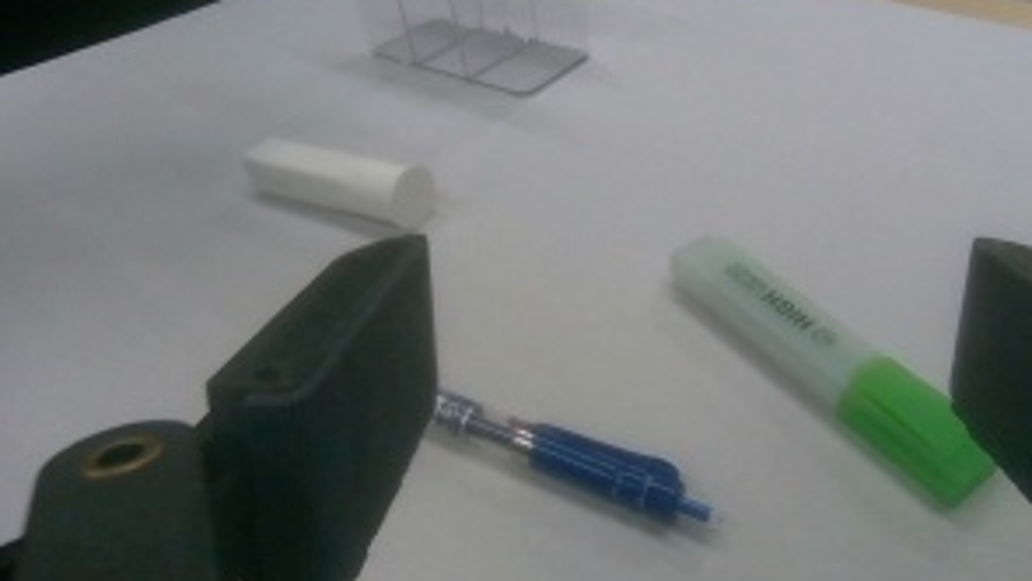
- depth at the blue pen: 7.8 in
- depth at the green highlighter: 8.1 in
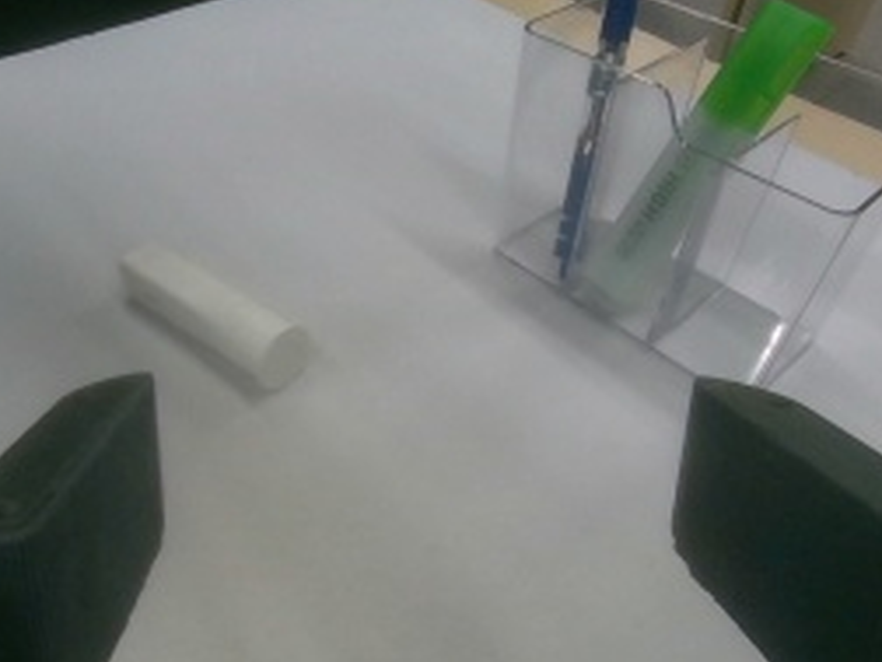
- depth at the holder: 10.4 in
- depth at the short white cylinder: 11.3 in
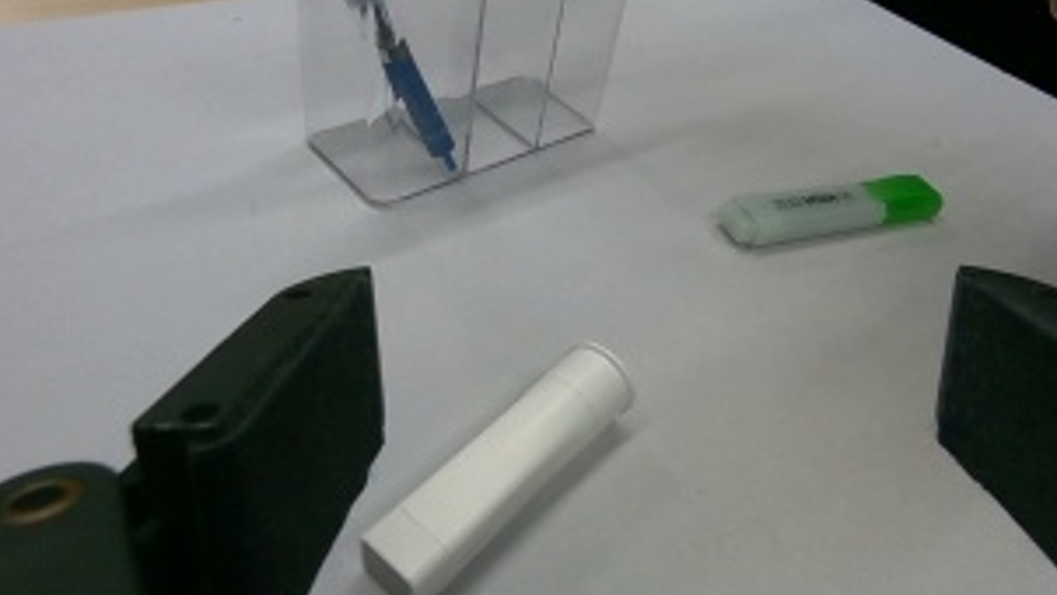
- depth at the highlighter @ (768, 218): 12.9 in
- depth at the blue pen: 11.5 in
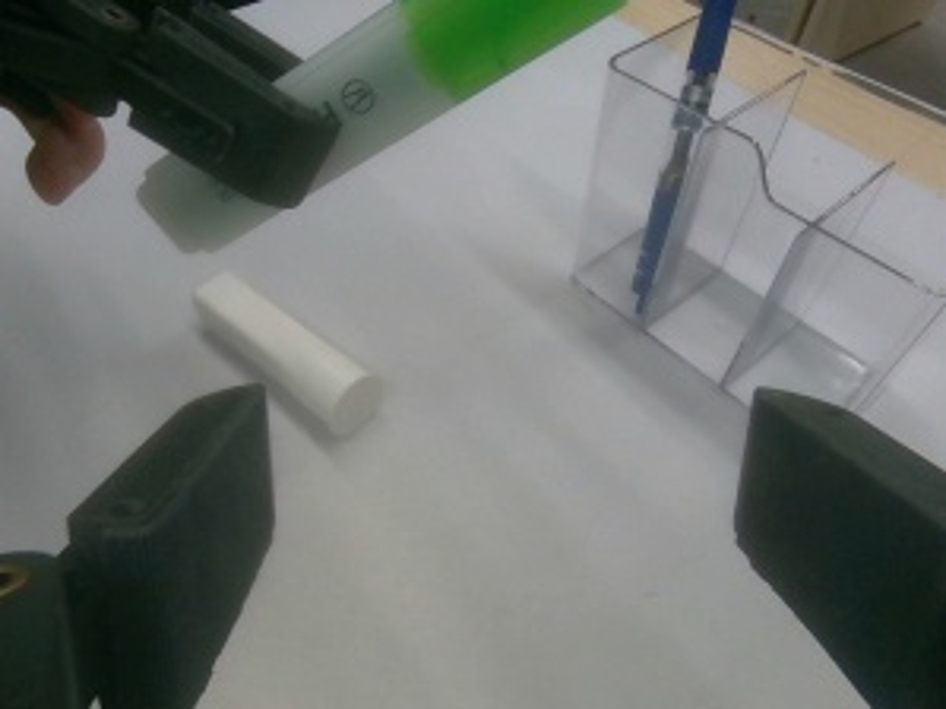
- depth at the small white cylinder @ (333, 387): 9.7 in
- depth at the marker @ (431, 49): 5.5 in
